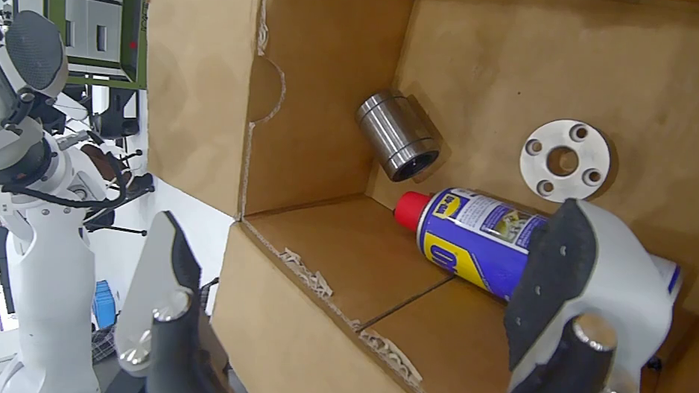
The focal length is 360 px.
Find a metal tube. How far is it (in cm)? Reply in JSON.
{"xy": [398, 136], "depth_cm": 31.2}
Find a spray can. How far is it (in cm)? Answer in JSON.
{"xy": [472, 242], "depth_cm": 24.9}
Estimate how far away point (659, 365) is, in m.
0.224
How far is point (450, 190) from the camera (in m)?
0.286
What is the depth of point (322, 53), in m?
0.306
